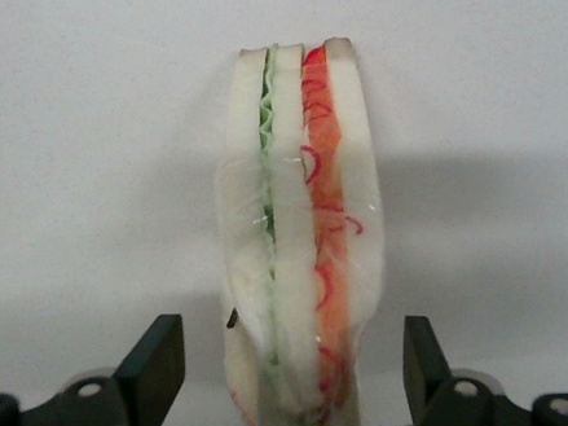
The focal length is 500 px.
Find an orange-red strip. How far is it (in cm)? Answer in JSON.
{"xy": [329, 194], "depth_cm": 15.2}
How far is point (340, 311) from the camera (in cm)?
14.4
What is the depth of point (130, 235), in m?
0.22
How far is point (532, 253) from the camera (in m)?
0.23
